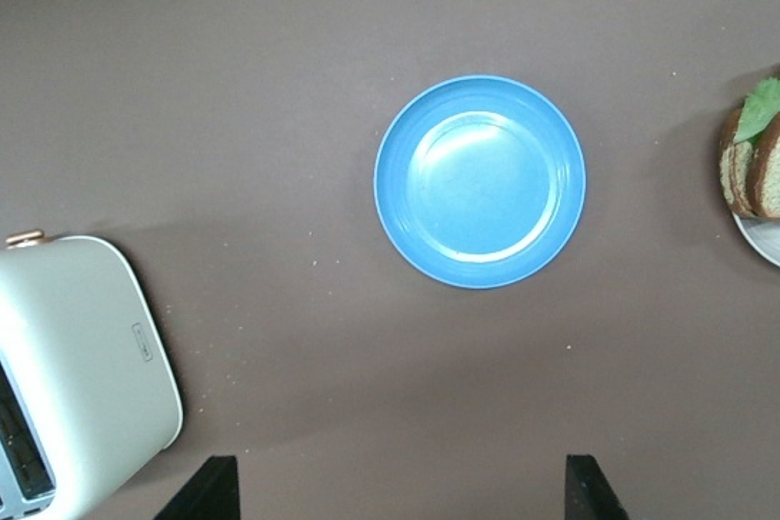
What is the depth value of the blue plate located at (x=480, y=173)? (in centimetres)
roughly 53.6 centimetres

Measure the straight-line distance from the blue plate located at (x=480, y=173) to the white toaster located at (x=77, y=387). (in centimetres)
roughly 38.5 centimetres

Tell me how wide the blue plate located at (x=480, y=173) is. (in centimetres)
roughly 19.8 centimetres

Camera-to-white toaster located at (x=77, y=387) range? (in centimetres)
roughly 42.6 centimetres

